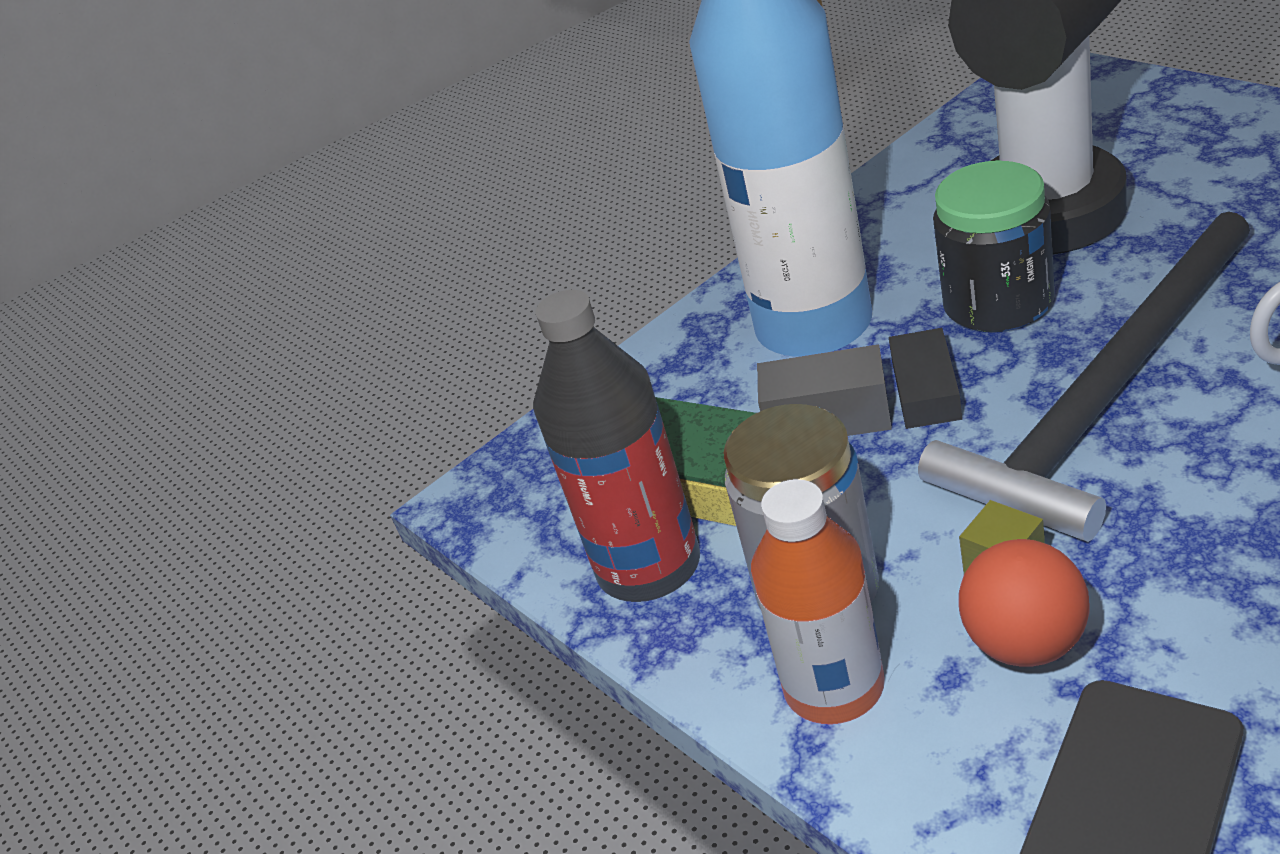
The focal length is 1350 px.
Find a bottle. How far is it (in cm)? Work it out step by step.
Location: (612, 456)
Edges: (553, 463), (663, 426)
Size in the image = sqrt((663 - 553)^2 + (463 - 426)^2) = 116 px
True size: about 6.6 cm
Depth = focal length * true size / size in the image = 1350 * 6.6 / 116 = 76.8 cm
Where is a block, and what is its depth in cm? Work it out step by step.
Location: (925, 378)
Edges: (897, 383), (953, 372)
Size in the image = sqrt((953 - 897)^2 + (383 - 372)^2) = 57 px
True size: about 3.7 cm
Depth = focal length * true size / size in the image = 1350 * 3.7 / 57 = 87.6 cm
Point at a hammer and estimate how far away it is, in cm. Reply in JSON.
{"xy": [1084, 402], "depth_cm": 83.2}
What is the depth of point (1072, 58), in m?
0.922
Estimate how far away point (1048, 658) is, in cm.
69.3
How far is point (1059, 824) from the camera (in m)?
0.639
